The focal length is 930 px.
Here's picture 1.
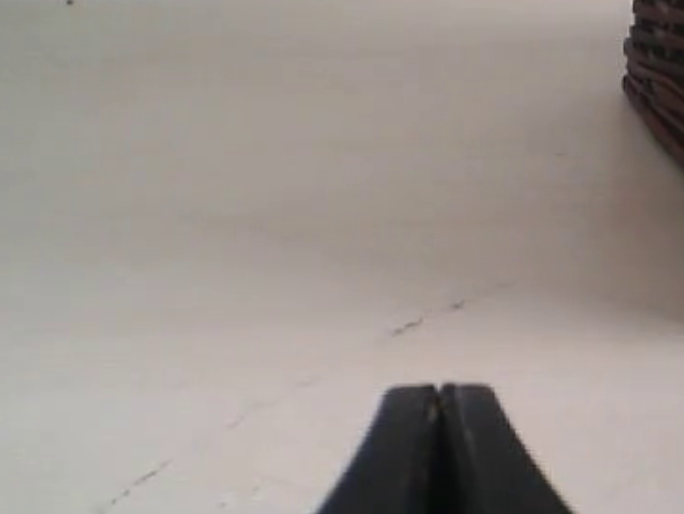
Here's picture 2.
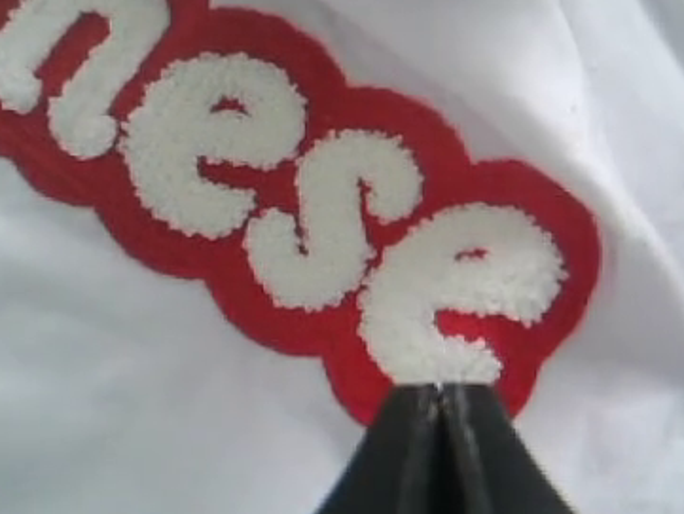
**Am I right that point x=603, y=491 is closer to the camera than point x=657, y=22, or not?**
Yes.

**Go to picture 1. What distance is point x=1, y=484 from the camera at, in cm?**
34.4 cm.

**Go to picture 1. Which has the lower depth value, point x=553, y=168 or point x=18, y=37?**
Point x=553, y=168.

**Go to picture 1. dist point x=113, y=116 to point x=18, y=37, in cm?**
14.9 cm.

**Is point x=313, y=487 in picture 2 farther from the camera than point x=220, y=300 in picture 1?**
No.

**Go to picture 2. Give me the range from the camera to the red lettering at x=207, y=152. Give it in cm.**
22.8 cm.

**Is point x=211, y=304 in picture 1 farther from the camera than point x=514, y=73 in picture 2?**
Yes.

